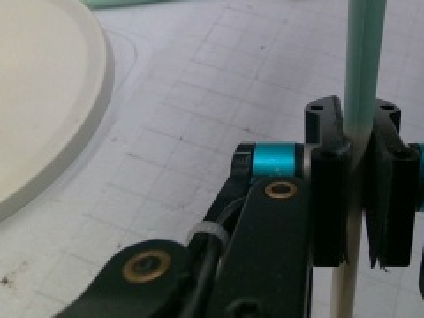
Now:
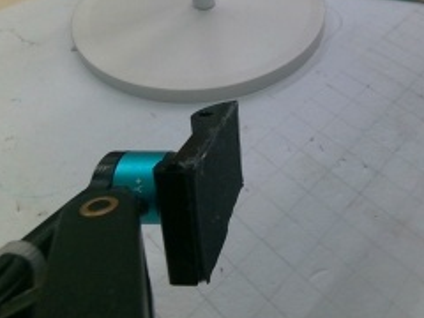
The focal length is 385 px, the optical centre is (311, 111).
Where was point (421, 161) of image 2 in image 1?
hidden
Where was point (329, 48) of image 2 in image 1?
[124, 97]
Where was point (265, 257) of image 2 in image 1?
out of view
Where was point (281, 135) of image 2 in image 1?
[77, 255]
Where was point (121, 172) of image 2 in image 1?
on the gripper
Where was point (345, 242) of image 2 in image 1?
out of view
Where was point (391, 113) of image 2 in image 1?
[214, 169]
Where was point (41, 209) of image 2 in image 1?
out of view
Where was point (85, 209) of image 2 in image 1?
on the gripper
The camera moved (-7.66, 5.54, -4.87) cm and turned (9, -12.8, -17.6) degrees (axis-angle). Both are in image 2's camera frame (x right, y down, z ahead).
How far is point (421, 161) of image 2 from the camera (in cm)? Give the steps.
Match in image 1: hidden, so can't triangulate
Depth: about 24.8 cm
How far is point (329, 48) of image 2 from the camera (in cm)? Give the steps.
Match in image 1: (124, 97)
Lens distortion: small
Without the rotation = (124, 97) rotated by (-9, 12.8, 17.6) degrees = (224, 117)
Shift in x = 224 - 329 = -105 px
Pixels from centre = 224 - 311 = -87 px
Depth = (focal length * move right - pixels from centre * move ahead) / shift = (385 * (-7.66) - (-87) * (-4.87)) / (-105) = (-2949.1 - 423.69) / (-105) = -3372.79 / (-105) = 32.1 cm
